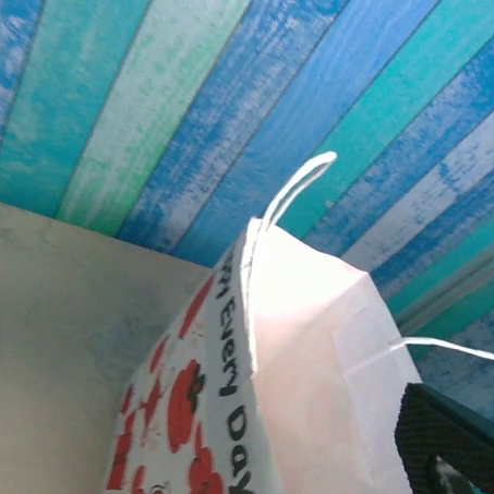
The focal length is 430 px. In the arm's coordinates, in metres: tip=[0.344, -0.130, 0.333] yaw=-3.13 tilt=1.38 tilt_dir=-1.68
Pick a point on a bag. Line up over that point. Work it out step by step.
Bag: pixel (278, 360)
Where the gripper would land: below the picture
Offset right in the picture ≈ 0.186 m
Offset up in the picture ≈ 0.191 m
Picture right, in the arm's axes = (cos(yaw), sin(yaw)) = (cos(-3.13), sin(-3.13)) = (-1.000, -0.012)
Picture up, in the arm's axes = (-sin(yaw), cos(yaw)) = (0.012, -1.000)
Move = offset right × picture right + offset up × picture up = 0.186 × (-1.000, -0.012) + 0.191 × (0.012, -1.000) = (-0.184, -0.193) m
New position = tip + move = (0.344, -0.130) + (-0.184, -0.193) = (0.160, -0.323) m
Distance to move = √((-0.184)² + (-0.193)²) = 0.267 m
Lined up to begin with (within 0.02 m)? 0.267 ≥ 0.02, so no
